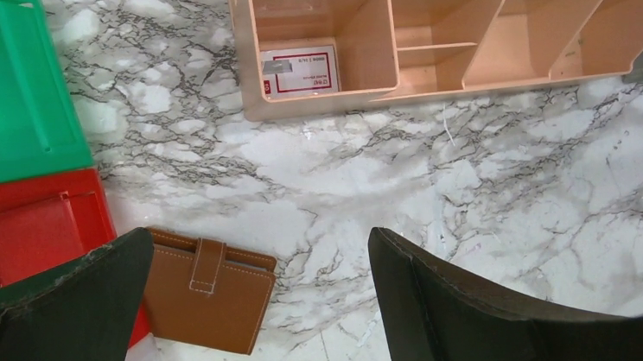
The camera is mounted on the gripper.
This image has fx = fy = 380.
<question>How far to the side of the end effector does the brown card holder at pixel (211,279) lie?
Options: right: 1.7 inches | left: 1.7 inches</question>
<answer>left: 1.7 inches</answer>
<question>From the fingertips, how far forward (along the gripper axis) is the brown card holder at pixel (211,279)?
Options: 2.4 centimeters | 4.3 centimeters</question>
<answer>4.3 centimeters</answer>
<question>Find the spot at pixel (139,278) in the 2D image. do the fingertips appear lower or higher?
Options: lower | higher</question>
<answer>higher</answer>
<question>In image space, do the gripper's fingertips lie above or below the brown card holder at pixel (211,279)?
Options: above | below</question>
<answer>above</answer>
